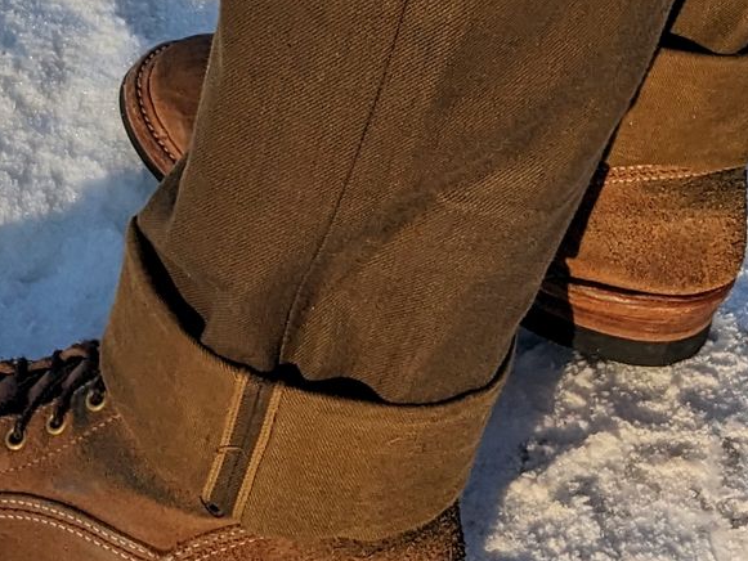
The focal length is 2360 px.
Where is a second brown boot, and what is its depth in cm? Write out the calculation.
Pixel: (595, 269)
Endpoints: (120, 90), (731, 288)
Size in pixels = √((731 - 120)² + (288 - 90)²) = 642 px
Real size ≈ 28.7 cm
Depth = focal length × real size / size in pixels = 2360 × 28.7 / 642 = 105.5 cm
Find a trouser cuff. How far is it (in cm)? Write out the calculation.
Pixel: (276, 432)
Endpoints: (103, 362), (453, 498)
Size in pixels = √((453 - 103)² + (498 - 362)²) = 375 px
Real size ≈ 13.5 cm
Depth = focal length × real size / size in pixels = 2360 × 13.5 / 375 = 85.0 cm
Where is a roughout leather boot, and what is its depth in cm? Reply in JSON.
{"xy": [104, 512], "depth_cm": 90.4}
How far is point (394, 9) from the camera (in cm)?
74.7
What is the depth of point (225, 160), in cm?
80.4
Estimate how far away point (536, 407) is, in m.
1.08
